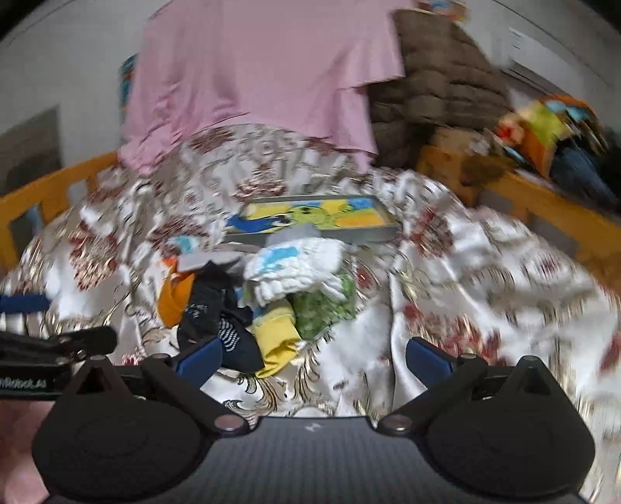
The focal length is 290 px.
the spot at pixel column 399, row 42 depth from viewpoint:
74.3 centimetres
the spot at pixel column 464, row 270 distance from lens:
42.2 centimetres
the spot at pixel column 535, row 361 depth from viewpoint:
7.3 centimetres
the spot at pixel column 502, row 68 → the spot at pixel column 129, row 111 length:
201.6 centimetres
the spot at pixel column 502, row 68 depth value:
109.1 centimetres
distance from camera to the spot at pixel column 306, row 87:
109.2 centimetres
